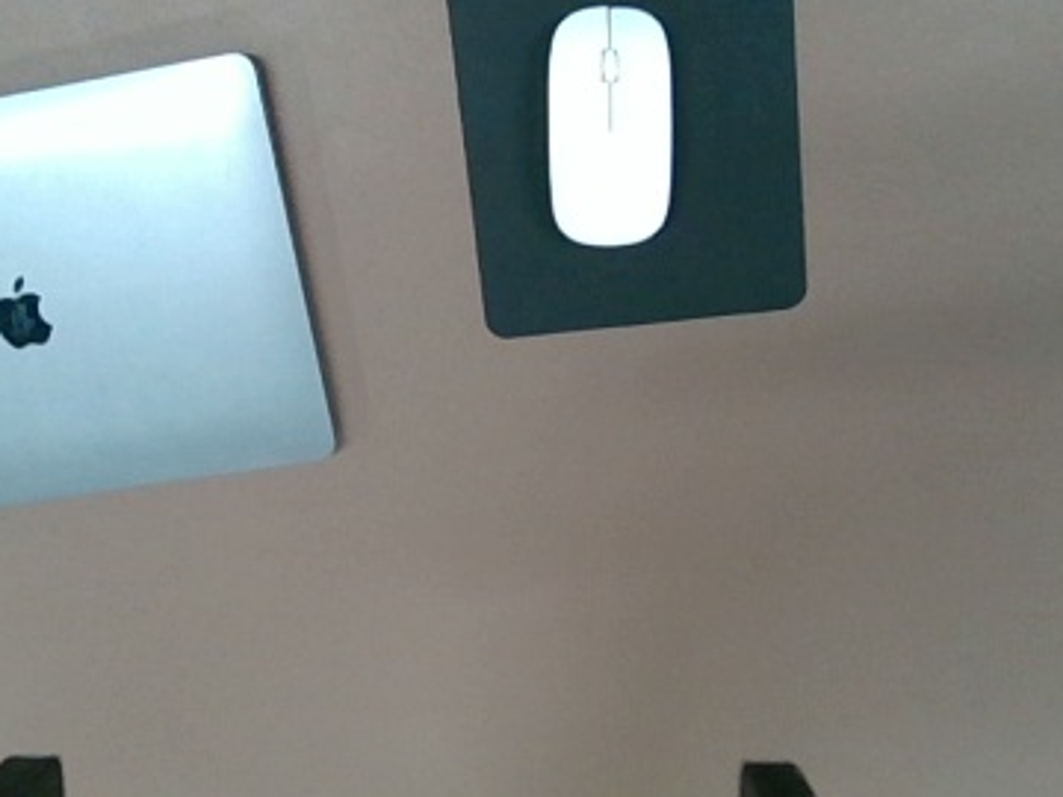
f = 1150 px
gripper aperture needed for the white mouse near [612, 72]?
About 6 centimeters.
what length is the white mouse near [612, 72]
About 11 centimeters.
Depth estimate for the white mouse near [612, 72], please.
About 53 centimeters.
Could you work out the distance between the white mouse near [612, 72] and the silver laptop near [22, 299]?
About 32 centimeters.
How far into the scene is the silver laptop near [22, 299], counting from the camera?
About 60 centimeters.
